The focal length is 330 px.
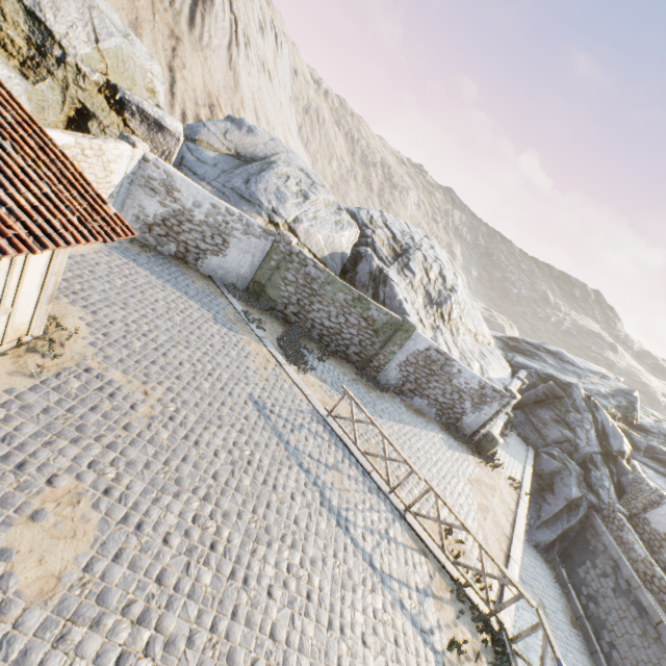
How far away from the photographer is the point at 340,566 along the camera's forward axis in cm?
694

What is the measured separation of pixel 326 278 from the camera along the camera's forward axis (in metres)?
13.9

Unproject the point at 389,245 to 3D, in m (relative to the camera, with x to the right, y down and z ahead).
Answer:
(3.73, -5.78, 21.91)

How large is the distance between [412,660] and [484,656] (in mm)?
2237

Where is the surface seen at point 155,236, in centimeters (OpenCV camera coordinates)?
(-686, -372, 1288)

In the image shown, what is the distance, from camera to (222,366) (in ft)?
32.1

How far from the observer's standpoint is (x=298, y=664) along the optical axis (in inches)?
204

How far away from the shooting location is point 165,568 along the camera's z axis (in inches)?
203

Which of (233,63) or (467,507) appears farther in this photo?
(233,63)

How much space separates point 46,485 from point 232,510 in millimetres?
3035

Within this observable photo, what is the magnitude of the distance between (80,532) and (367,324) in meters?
11.4

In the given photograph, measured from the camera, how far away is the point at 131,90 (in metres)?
13.4

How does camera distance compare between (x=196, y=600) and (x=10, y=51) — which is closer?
(x=196, y=600)

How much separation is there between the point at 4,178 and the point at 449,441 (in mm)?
15826

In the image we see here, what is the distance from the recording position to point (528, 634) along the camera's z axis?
755cm

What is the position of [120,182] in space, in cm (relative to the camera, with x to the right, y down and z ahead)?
(-734, -519, 1149)

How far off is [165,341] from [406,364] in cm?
988

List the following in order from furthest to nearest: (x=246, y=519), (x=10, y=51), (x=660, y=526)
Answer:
(x=660, y=526), (x=10, y=51), (x=246, y=519)

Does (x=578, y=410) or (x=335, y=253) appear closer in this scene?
(x=335, y=253)

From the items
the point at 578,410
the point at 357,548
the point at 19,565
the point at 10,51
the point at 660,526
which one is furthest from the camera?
the point at 578,410

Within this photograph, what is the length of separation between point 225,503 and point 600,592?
1983cm

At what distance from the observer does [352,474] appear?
371 inches

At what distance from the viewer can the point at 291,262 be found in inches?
541
